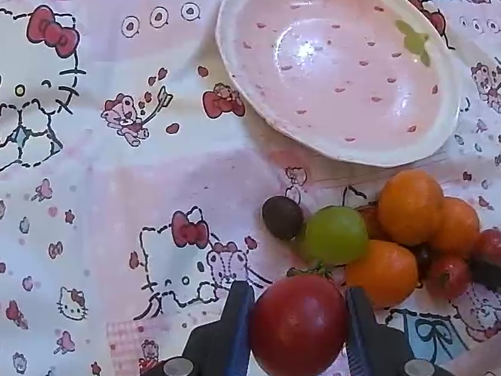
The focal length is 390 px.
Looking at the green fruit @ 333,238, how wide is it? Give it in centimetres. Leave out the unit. 3.4
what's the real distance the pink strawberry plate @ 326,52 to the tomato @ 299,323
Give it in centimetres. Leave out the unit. 24.9
